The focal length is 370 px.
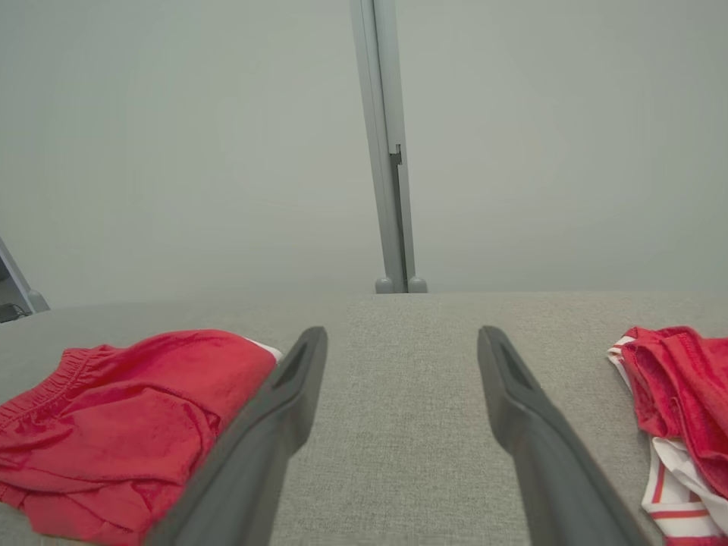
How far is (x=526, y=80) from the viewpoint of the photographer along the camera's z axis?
60.8cm

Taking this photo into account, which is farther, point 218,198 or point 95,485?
point 218,198

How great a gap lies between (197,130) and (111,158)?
0.755ft

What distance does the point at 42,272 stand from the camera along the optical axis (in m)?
1.04

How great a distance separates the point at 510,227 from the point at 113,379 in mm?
653

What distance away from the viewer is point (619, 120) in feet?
1.95

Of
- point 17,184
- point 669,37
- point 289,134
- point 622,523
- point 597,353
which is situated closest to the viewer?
point 622,523

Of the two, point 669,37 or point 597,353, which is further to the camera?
point 669,37

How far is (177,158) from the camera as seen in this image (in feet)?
2.68

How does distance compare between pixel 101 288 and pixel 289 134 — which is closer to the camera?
pixel 289 134

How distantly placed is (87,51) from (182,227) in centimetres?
36.5

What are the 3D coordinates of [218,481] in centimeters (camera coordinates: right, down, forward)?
(-2.4, 3.5, 6.1)

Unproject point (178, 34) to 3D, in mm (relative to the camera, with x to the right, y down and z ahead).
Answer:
(-335, -429, 717)

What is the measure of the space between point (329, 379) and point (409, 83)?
546 mm

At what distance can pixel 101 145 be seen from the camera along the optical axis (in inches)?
33.24

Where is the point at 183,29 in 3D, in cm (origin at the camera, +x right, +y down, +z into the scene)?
(-32.2, -43.4, 71.1)

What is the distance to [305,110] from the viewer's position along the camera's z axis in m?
0.72

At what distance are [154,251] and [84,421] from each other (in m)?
0.76

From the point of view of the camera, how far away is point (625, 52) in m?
0.56

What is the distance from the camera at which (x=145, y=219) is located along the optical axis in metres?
0.90

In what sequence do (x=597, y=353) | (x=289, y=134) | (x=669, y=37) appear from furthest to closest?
(x=289, y=134)
(x=669, y=37)
(x=597, y=353)

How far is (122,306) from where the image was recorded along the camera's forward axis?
1.846ft

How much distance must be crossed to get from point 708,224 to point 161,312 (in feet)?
2.97
